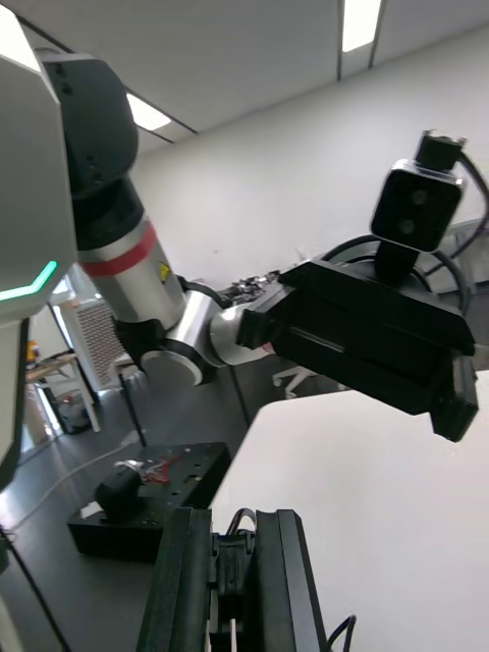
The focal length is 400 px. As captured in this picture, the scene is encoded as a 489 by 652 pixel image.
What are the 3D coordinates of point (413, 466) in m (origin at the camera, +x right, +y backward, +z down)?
(0.307, -0.702, 0.245)

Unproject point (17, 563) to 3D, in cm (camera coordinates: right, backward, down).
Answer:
(-116.1, -208.1, 124.6)

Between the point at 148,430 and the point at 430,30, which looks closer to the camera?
the point at 148,430

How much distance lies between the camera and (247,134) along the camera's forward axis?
5239 millimetres

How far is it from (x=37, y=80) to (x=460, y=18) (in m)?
5.457

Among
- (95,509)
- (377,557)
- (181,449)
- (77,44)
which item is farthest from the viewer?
(77,44)

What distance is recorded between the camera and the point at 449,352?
21.9 centimetres

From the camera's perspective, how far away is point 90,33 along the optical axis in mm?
2932

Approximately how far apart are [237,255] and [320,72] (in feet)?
7.771

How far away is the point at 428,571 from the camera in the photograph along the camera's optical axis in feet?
1.604

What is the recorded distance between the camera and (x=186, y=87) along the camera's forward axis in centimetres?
410.3

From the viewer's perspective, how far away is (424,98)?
4.528 metres

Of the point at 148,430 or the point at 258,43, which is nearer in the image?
the point at 148,430

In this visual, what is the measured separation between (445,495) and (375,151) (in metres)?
4.993

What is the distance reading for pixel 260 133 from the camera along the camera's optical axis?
5.178 m

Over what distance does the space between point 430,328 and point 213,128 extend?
5.824m

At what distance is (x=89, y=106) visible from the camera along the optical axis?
1.034 ft

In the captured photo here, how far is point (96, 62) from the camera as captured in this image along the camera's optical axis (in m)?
0.322

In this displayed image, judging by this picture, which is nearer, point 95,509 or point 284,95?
point 95,509

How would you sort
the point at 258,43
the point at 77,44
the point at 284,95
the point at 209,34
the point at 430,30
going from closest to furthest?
1. the point at 77,44
2. the point at 209,34
3. the point at 258,43
4. the point at 430,30
5. the point at 284,95

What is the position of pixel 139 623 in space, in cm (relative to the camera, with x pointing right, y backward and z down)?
(-37.3, -148.2, 111.3)

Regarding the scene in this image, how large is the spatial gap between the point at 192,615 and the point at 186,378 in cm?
41.7
